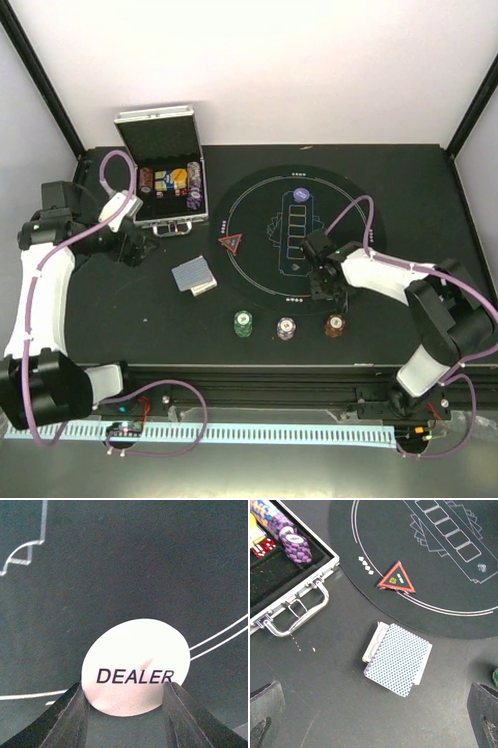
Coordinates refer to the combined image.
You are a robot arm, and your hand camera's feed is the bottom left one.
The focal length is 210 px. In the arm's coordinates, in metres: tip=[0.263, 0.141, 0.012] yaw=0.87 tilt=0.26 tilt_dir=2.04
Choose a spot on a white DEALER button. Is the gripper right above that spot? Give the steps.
White DEALER button: at (136, 665)
Where the gripper would land: (126, 693)
Error right in the image ≈ 0.004 m
Error up in the image ≈ 0.015 m
Image right, in the arm's axes = (cos(yaw), sin(yaw)) = (cos(0.87), sin(0.87)) = (0.645, 0.764)
Image up, in the arm's axes = (-sin(yaw), cos(yaw)) = (-0.764, 0.645)
Move = error right × image right + error up × image up = 0.004 × (0.645, 0.764) + 0.015 × (-0.764, 0.645) = (-0.009, 0.013) m
New position = tip + move = (0.263, 0.141) + (-0.009, 0.013) = (0.254, 0.154) m
Length of the move = √((-0.009)² + 0.013²) = 0.016 m
Lined up (within 0.02 m)? 0.016 < 0.02, so yes
